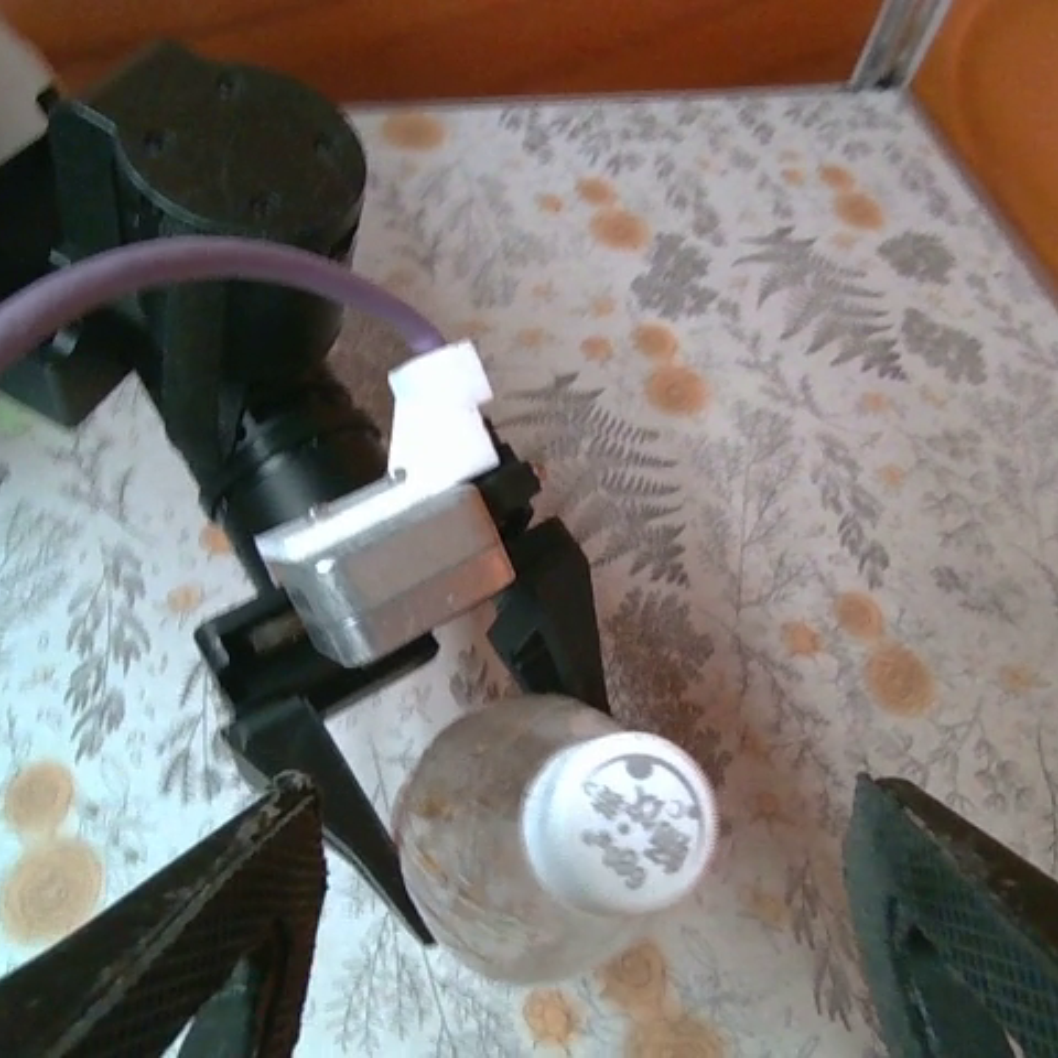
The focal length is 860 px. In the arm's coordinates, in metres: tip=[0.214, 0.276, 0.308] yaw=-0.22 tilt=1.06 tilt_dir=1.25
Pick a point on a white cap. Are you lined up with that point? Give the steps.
White cap: at (622, 818)
Where the gripper would land if lowered vertically: (458, 1020)
Error right in the image ≈ 0.014 m
Error up in the image ≈ 0.012 m
Image right, in the arm's axes = (cos(yaw), sin(yaw)) = (cos(-0.22), sin(-0.22)) = (0.976, -0.218)
Image up, in the arm's axes = (-sin(yaw), cos(yaw)) = (0.218, 0.976)
Move = error right · image right + error up · image up = 0.014 · (0.976, -0.218) + 0.012 · (0.218, 0.976) = (0.016, 0.009) m
Target = tip + move = (0.214, 0.276) + (0.016, 0.009) = (0.230, 0.285) m
Distance to move = √(0.016² + 0.009²) = 0.018 m
Lined up (within 0.02 m)? 0.018 < 0.02, so yes
